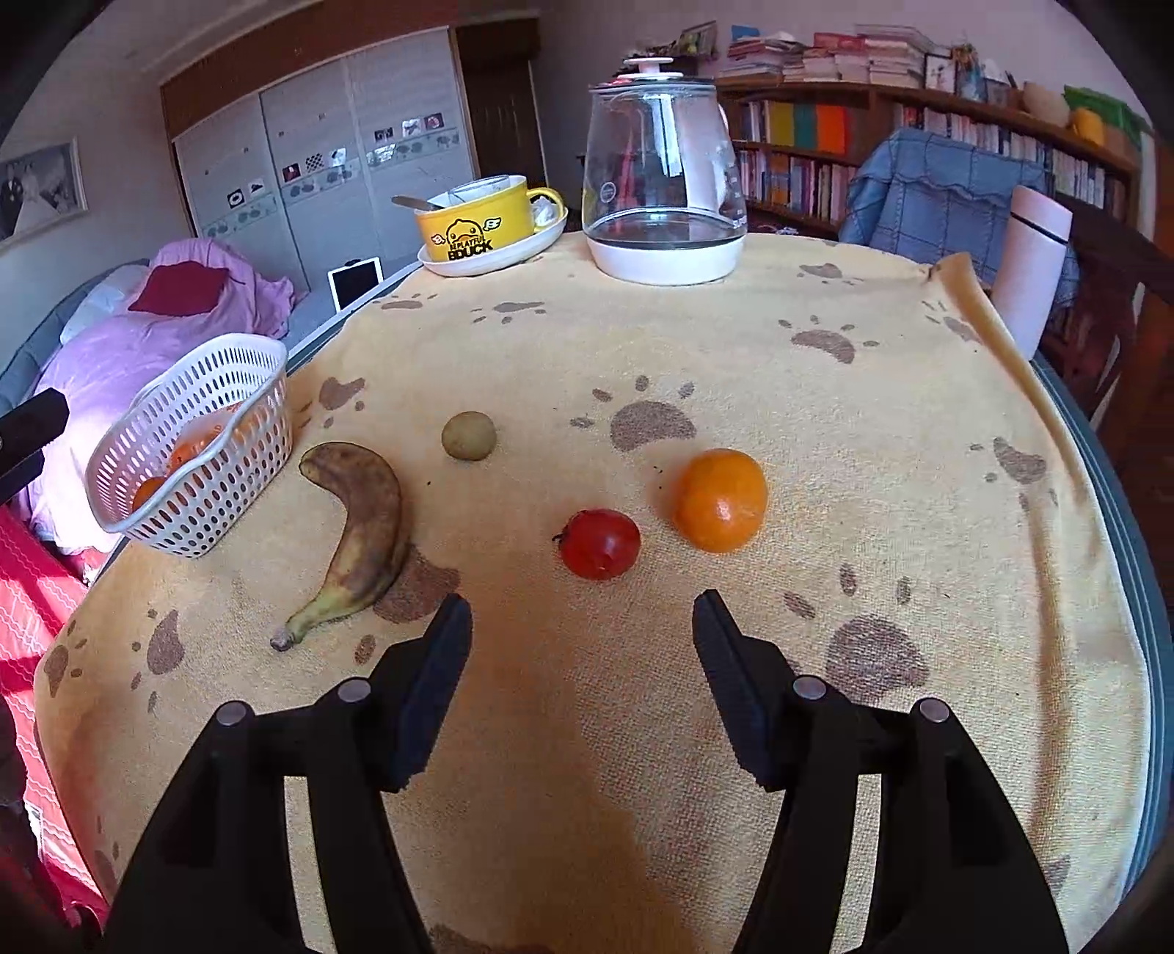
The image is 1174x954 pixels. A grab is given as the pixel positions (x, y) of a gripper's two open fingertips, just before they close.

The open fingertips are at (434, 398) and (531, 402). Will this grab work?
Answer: No

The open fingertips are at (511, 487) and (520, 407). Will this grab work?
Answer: No

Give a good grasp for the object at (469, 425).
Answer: [[421, 441], [530, 448]]

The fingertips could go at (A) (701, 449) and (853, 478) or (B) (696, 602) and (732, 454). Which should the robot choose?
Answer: B

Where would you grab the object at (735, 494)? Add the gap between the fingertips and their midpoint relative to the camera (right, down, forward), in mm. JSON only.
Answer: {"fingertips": [[649, 508], [787, 530]], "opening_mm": 58, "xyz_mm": [55, 14, 176]}

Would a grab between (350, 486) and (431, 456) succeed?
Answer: No

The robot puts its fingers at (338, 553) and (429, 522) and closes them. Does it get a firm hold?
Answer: Yes

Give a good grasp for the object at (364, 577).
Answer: [[307, 531], [438, 473]]

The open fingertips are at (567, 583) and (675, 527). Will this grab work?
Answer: No

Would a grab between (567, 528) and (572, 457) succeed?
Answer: No

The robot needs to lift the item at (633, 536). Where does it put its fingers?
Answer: [[605, 496], [620, 627]]

